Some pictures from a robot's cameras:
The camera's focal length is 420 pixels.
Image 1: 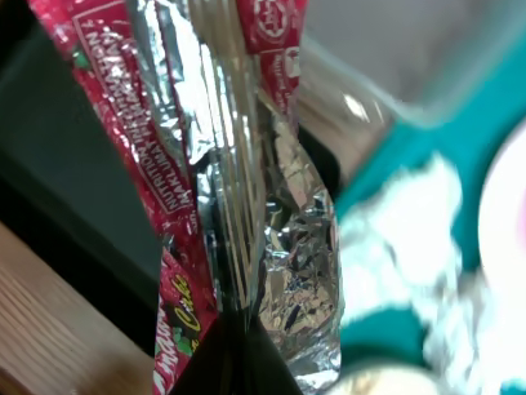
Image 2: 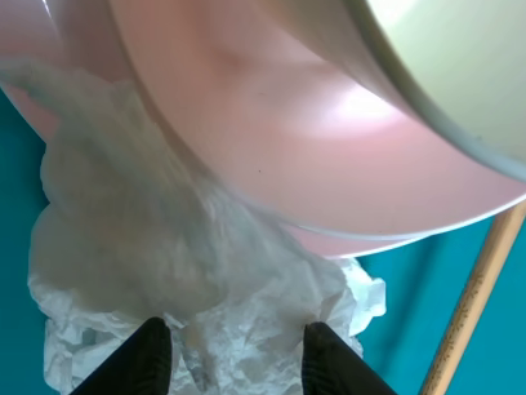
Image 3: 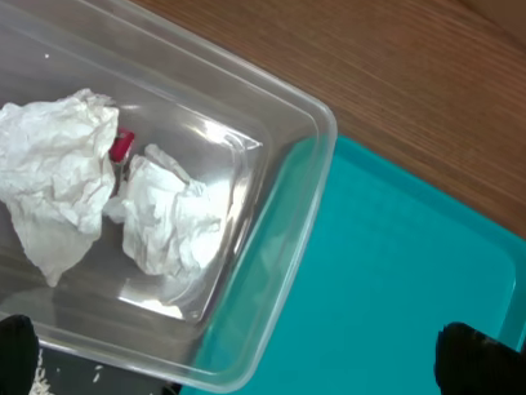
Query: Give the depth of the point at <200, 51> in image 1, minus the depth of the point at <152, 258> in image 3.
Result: -221 mm
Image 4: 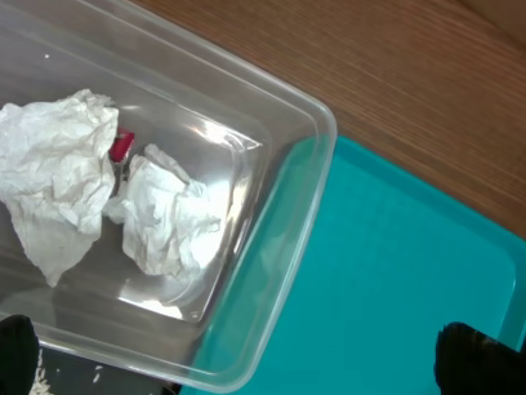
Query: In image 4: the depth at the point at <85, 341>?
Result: 229 mm
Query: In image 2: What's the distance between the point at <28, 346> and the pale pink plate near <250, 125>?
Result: 111 mm
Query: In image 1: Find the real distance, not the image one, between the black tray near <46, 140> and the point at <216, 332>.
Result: 302 mm
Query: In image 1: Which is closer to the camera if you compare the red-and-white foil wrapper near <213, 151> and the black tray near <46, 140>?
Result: The red-and-white foil wrapper
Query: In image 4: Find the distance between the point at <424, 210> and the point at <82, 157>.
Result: 314 mm
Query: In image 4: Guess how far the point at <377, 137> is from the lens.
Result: 403 mm
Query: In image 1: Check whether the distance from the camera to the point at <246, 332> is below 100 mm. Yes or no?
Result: Yes
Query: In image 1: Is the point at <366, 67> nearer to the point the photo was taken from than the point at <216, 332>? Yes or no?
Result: No
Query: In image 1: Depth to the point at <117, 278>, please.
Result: 323 mm
